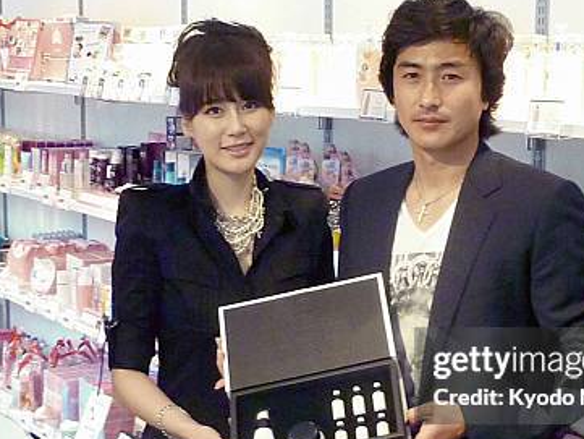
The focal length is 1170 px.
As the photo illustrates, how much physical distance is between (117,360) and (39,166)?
2977mm

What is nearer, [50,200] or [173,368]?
[173,368]

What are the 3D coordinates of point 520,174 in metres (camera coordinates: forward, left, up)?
(2.01, -0.39, 0.08)

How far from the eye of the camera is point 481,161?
207 centimetres

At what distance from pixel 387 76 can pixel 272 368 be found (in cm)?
58

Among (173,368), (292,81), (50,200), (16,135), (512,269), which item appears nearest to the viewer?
(512,269)

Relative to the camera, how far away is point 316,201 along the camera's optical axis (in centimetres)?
237

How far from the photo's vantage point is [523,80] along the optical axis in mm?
2762

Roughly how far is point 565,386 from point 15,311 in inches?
189

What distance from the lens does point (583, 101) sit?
2.60 m

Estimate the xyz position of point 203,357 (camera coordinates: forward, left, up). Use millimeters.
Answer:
(2265, 172, -266)

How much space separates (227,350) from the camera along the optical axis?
2.09 meters

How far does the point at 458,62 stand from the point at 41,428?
3.35 m

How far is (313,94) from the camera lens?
137 inches

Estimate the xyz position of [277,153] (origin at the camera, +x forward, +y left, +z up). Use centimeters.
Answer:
(394, 5, 22)

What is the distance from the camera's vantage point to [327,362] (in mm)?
2053

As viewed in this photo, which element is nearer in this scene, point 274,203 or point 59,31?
point 274,203

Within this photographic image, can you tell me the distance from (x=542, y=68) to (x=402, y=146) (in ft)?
3.35

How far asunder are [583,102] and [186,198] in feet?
3.04

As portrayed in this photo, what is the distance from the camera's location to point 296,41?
3599 mm

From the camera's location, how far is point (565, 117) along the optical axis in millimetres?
2597

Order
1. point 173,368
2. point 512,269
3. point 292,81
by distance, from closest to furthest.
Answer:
point 512,269 < point 173,368 < point 292,81

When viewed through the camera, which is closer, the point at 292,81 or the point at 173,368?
the point at 173,368
